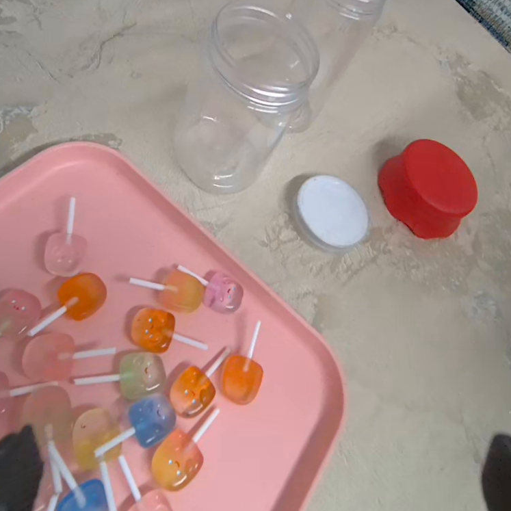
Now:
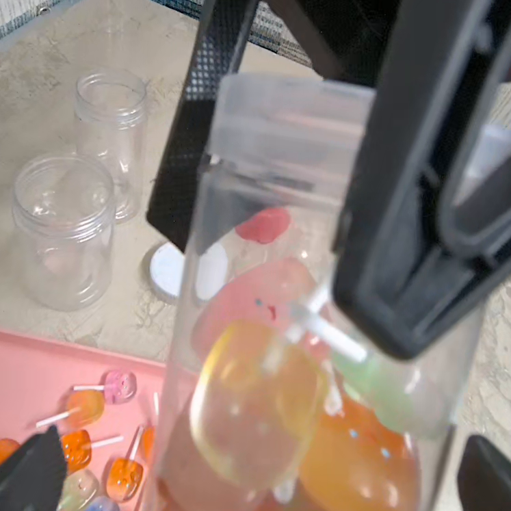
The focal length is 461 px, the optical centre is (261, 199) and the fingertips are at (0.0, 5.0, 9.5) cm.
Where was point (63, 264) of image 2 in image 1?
[215, 139]
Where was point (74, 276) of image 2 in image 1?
[220, 158]
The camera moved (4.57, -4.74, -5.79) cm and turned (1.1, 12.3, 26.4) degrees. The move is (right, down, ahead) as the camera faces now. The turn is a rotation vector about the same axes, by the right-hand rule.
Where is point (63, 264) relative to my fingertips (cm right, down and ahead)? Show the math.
In image 1: (215, 139)
Lens distortion: small, but non-square pixels can throw off triangulation
Depth by eye ≈ 31.2 cm
Right of the camera ≈ -13.4 cm
Down from the camera ≈ 4.1 cm
Offset = (right, down, depth) - fingertips = (-13.4, 4.1, 31.2) - (0.0, 5.0, 9.5) = (-13.4, -0.9, 21.7) cm
Between the fingers? no
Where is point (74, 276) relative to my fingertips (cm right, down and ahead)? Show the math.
In image 1: (220, 158)
Lens distortion: small, but non-square pixels can throw off triangulation
Depth by eye ≈ 32.3 cm
Right of the camera ≈ -13.1 cm
Down from the camera ≈ 5.0 cm
Offset = (right, down, depth) - fingertips = (-13.1, 5.0, 32.3) - (0.0, 5.0, 9.5) = (-13.1, 0.0, 22.8) cm
Between the fingers? no
